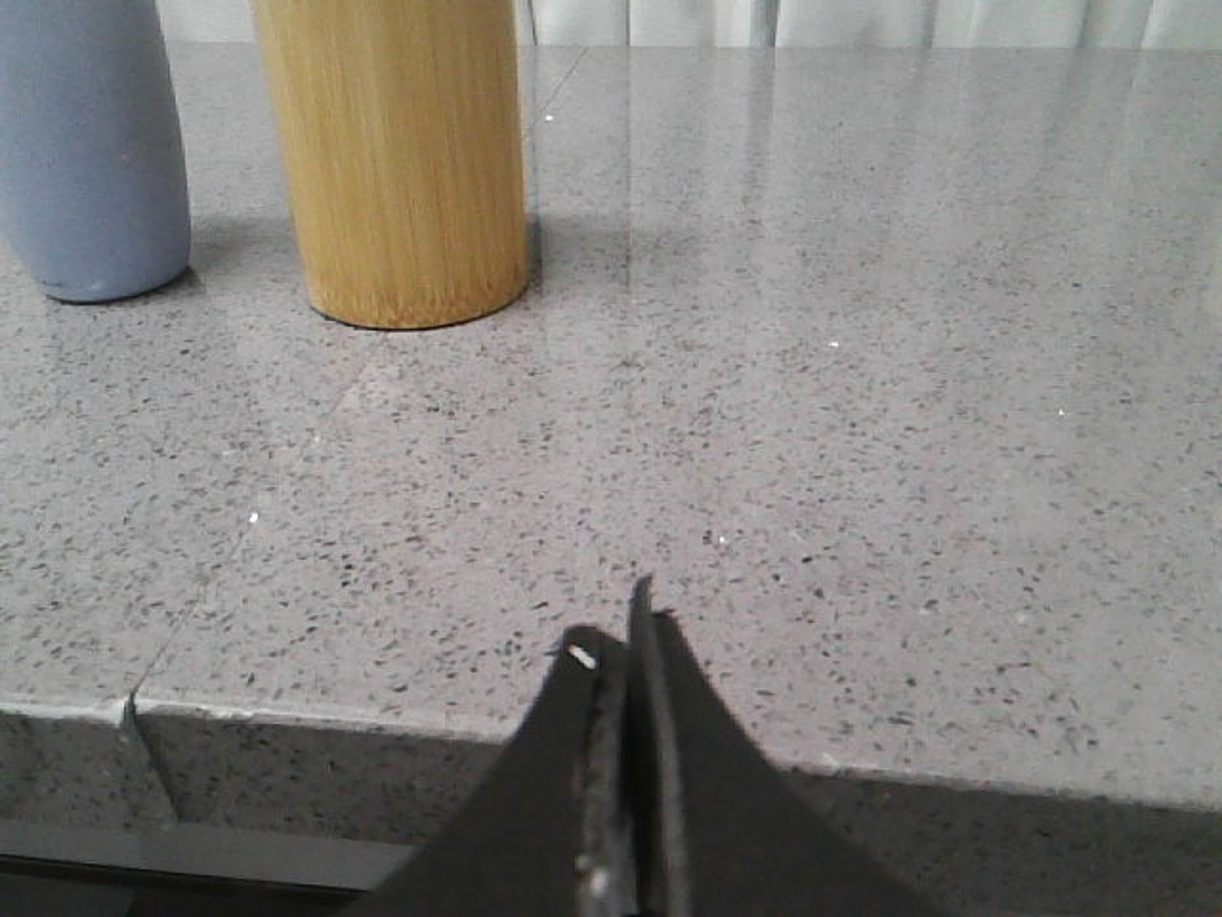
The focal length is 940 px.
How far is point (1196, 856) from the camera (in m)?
0.166
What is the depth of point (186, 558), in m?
0.221
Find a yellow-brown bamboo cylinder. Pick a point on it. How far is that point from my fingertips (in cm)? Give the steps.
Where the fingertips would meet: pixel (628, 694), depth ≈ 11.7 cm
Yellow-brown bamboo cylinder: pixel (392, 90), depth ≈ 27.6 cm
Ahead = object depth - fingertip depth = 27.6 - 11.7 = 15.9 cm
Right of the fingertips ≈ -6.5 cm
Down from the fingertips ≈ -13.3 cm
Distance = sqrt(ahead^2 + right^2 + down^2) = sqrt(15.9^2 + (-6.5)^2 + (-13.3)^2) = 21.7 cm
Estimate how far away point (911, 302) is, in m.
0.331
